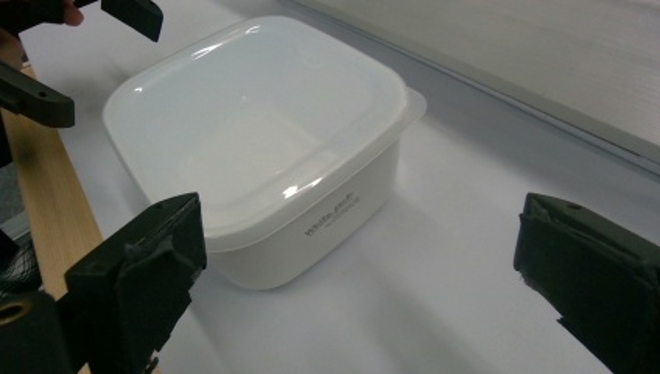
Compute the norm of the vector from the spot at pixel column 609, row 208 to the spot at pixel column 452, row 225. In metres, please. About 0.08 metres.
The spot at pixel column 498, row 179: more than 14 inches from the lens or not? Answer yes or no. no
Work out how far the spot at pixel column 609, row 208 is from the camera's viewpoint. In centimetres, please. I'd say 17 centimetres.
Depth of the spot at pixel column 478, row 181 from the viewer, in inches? Depth: 7 inches.
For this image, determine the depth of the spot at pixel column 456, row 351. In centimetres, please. It's roughly 14 centimetres from the lens.
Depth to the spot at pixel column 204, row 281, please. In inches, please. Roughly 7 inches.
